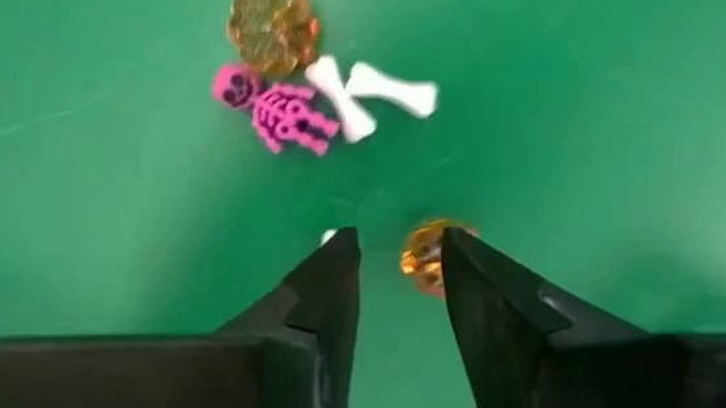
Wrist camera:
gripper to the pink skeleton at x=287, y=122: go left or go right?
Left.
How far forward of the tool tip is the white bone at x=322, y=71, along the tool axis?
19 mm.
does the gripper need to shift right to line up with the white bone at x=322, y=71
Nope.
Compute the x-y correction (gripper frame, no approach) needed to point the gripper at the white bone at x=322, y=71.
Left by 20 mm, then up by 42 mm.
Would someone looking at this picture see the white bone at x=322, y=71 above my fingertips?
Yep.
